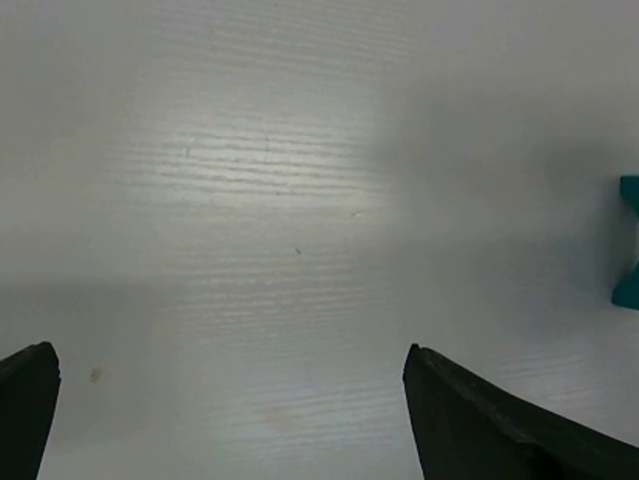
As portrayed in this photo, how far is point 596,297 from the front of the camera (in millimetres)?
364

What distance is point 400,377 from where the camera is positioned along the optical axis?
12.32 inches

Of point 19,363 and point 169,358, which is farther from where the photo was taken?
point 169,358

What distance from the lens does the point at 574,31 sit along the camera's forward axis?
0.335 m

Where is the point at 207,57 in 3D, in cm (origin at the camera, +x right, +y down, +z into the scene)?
(-4.7, -7.6, 25.5)

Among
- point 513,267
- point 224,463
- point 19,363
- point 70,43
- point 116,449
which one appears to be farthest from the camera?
point 513,267

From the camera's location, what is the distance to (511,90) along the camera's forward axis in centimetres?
32.2

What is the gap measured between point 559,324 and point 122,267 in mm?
246

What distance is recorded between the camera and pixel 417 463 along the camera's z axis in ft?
1.063

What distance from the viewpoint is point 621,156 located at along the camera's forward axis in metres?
0.359

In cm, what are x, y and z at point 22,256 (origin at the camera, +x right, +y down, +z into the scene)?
(-11.9, 0.7, 23.0)

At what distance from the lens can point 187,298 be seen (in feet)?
0.857

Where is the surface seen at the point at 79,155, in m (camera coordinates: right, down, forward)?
(-0.096, -0.034, 0.236)

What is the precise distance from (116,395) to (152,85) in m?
0.132

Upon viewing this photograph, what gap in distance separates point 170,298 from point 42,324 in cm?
5.4

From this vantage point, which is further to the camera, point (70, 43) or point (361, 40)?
point (361, 40)

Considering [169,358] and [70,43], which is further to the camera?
[169,358]

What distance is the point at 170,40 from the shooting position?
0.248 meters

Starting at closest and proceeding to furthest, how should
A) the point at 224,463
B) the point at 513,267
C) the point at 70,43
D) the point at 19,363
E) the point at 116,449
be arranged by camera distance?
the point at 19,363 < the point at 70,43 < the point at 116,449 < the point at 224,463 < the point at 513,267

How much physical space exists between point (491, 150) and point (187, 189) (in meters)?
0.159

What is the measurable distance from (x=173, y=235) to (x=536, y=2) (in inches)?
8.52

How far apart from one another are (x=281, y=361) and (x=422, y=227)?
0.317ft

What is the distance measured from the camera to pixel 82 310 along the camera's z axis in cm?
24.2
